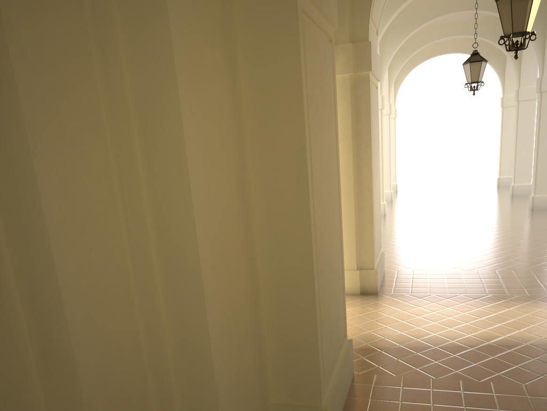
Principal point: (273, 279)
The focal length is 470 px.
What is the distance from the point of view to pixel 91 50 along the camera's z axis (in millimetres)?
2366

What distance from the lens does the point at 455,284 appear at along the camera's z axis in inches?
324

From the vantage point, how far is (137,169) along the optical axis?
106 inches

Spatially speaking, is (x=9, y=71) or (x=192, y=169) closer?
(x=9, y=71)

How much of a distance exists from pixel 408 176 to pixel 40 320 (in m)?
32.8

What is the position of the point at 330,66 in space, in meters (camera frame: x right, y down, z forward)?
(0.52, -1.94, 4.26)

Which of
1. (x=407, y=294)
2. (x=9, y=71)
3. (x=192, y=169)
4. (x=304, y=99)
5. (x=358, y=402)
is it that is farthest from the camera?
(x=407, y=294)

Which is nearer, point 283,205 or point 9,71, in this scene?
point 9,71

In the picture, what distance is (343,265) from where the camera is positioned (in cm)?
494

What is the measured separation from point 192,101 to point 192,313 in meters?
1.25

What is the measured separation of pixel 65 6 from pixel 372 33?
21.0ft

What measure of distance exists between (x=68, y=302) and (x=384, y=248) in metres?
10.00

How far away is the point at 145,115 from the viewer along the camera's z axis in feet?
8.61

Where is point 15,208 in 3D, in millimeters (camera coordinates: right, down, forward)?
(-1169, -325, 2118)

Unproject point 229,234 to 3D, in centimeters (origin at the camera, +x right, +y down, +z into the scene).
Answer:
(-30, -31, 319)

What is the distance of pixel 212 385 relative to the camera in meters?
3.01

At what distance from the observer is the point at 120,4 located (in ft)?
8.17

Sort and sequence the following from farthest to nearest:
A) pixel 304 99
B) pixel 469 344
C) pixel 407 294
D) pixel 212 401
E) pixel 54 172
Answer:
pixel 407 294 → pixel 469 344 → pixel 304 99 → pixel 212 401 → pixel 54 172

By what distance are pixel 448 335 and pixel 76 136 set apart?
5275mm

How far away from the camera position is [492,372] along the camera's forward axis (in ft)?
16.8

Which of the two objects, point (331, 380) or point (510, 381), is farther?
point (510, 381)

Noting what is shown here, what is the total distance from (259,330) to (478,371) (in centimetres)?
281

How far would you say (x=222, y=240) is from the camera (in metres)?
3.08
